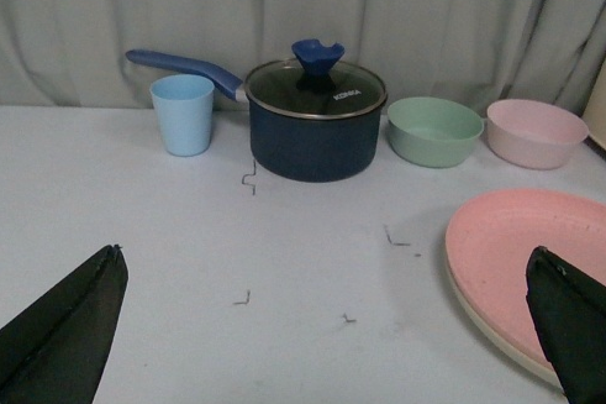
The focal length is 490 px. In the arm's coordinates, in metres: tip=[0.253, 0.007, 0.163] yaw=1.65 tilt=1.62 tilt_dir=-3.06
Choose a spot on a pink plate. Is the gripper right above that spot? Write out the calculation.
Pink plate: pixel (495, 231)
Going straight down, the gripper lands: below the image
Error right in the image ≈ 0.218 m
Error up in the image ≈ 0.307 m
Image right, in the arm's axes = (cos(yaw), sin(yaw)) = (cos(1.65), sin(1.65)) = (-0.079, 0.997)
Image up, in the arm's axes = (-sin(yaw), cos(yaw)) = (-0.997, -0.079)
Move = error right * image right + error up * image up = 0.218 * (-0.079, 0.997) + 0.307 * (-0.997, -0.079) = (-0.323, 0.193) m
Target = tip + move = (0.253, 0.007) + (-0.323, 0.193) = (-0.070, 0.200) m
Length of the move = sqrt((-0.323)^2 + 0.193^2) = 0.376 m
Lined up (within 0.02 m)? 0.376 >= 0.02, so no
